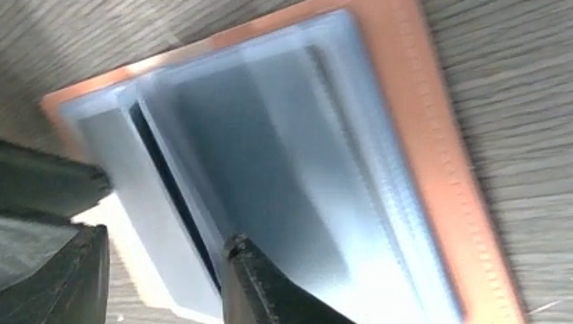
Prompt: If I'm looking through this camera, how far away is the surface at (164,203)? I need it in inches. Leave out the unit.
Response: 8.5

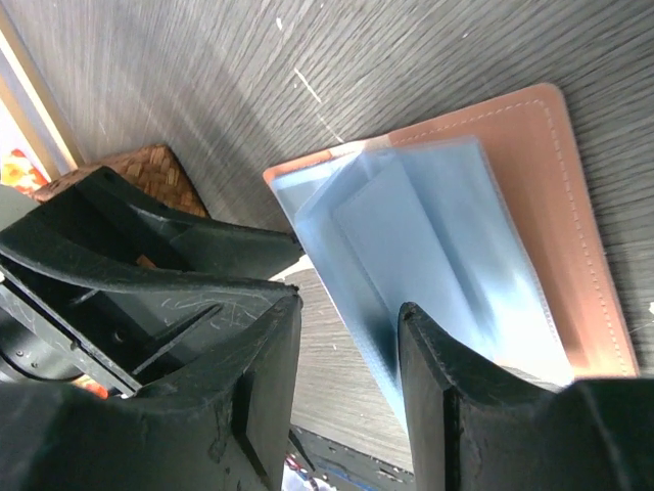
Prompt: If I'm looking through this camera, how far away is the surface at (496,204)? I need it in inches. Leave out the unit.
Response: 5.2

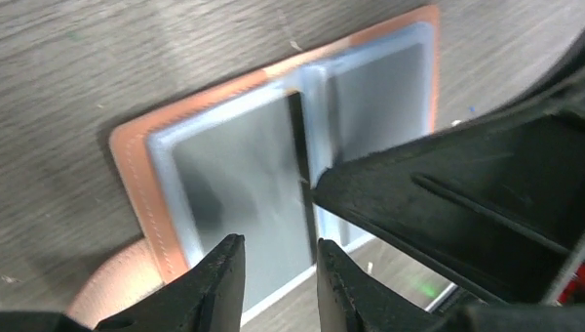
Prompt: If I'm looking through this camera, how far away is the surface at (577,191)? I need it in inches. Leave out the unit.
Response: 4.8

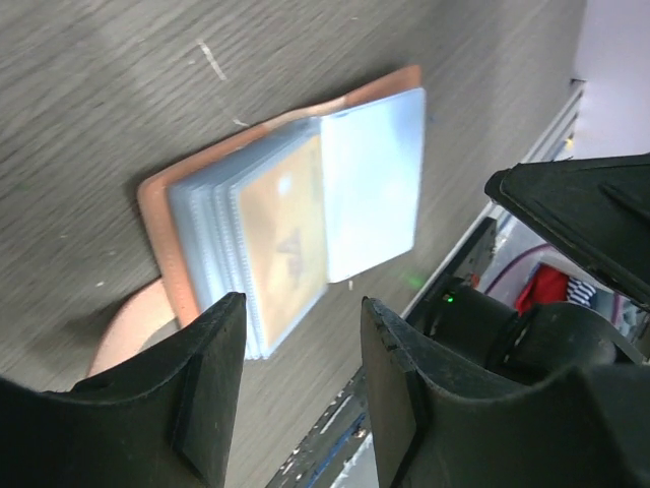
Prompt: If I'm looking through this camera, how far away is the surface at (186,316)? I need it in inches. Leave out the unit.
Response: 6.9

